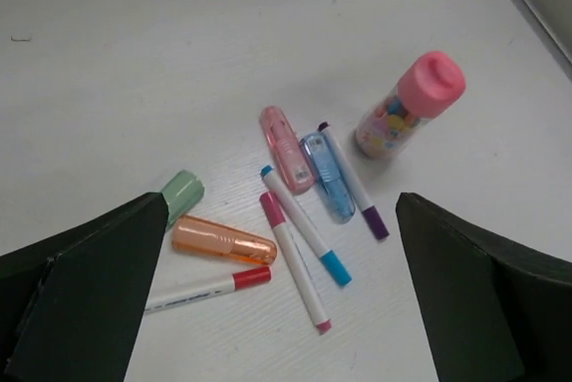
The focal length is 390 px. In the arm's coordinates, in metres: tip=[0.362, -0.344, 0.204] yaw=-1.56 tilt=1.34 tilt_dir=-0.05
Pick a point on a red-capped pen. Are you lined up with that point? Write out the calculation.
Red-capped pen: pixel (204, 289)
Where the gripper would land, going straight down: (234, 273)
Gap right in the picture: about -0.022 m
Gap up in the picture: about -0.014 m
Picture right, in the arm's axes = (cos(yaw), sin(yaw)) = (cos(-1.56), sin(-1.56)) = (0.011, -1.000)
Picture up, in the arm's axes = (-sin(yaw), cos(yaw)) = (1.000, 0.011)
Move = gap right * picture right + gap up * picture up = -0.022 * (0.011, -1.000) + (-0.014) * (1.000, 0.011) = (-0.014, 0.022) m
Target = tip + move = (0.362, -0.344) + (-0.014, 0.022) = (0.348, -0.322) m
Length of the move = sqrt((-0.014)^2 + 0.022^2) = 0.026 m
Lined up (within 0.02 m)? 0.026 >= 0.02, so no
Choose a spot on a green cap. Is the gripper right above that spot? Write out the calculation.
Green cap: pixel (181, 195)
Where the gripper would land, going straight down: (234, 273)
Gap right in the picture: about -0.046 m
Gap up in the picture: about 0.059 m
Picture right, in the arm's axes = (cos(yaw), sin(yaw)) = (cos(-1.56), sin(-1.56)) = (0.011, -1.000)
Picture up, in the arm's axes = (-sin(yaw), cos(yaw)) = (1.000, 0.011)
Move = gap right * picture right + gap up * picture up = -0.046 * (0.011, -1.000) + 0.059 * (1.000, 0.011) = (0.058, 0.047) m
Target = tip + move = (0.362, -0.344) + (0.058, 0.047) = (0.420, -0.297) m
Length of the move = sqrt(0.058^2 + 0.047^2) = 0.075 m
Lined up (within 0.02 m)? 0.075 >= 0.02, so no
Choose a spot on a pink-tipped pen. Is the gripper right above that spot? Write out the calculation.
Pink-tipped pen: pixel (293, 257)
Where the gripper would land, going straight down: (234, 273)
Gap right in the picture: about 0.047 m
Gap up in the picture: about 0.013 m
Picture right, in the arm's axes = (cos(yaw), sin(yaw)) = (cos(-1.56), sin(-1.56)) = (0.011, -1.000)
Picture up, in the arm's axes = (-sin(yaw), cos(yaw)) = (1.000, 0.011)
Move = gap right * picture right + gap up * picture up = 0.047 * (0.011, -1.000) + 0.013 * (1.000, 0.011) = (0.014, -0.047) m
Target = tip + move = (0.362, -0.344) + (0.014, -0.047) = (0.376, -0.391) m
Length of the move = sqrt(0.014^2 + (-0.047)^2) = 0.049 m
Lined up (within 0.02 m)? 0.049 >= 0.02, so no
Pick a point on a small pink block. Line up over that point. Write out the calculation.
Small pink block: pixel (288, 147)
Where the gripper would land, going straight down: (234, 273)
Gap right in the picture: about 0.041 m
Gap up in the picture: about 0.111 m
Picture right, in the arm's axes = (cos(yaw), sin(yaw)) = (cos(-1.56), sin(-1.56)) = (0.011, -1.000)
Picture up, in the arm's axes = (-sin(yaw), cos(yaw)) = (1.000, 0.011)
Move = gap right * picture right + gap up * picture up = 0.041 * (0.011, -1.000) + 0.111 * (1.000, 0.011) = (0.111, -0.040) m
Target = tip + move = (0.362, -0.344) + (0.111, -0.040) = (0.473, -0.384) m
Length of the move = sqrt(0.111^2 + (-0.040)^2) = 0.118 m
Already lined up (within 0.02 m)? 0.118 >= 0.02, so no
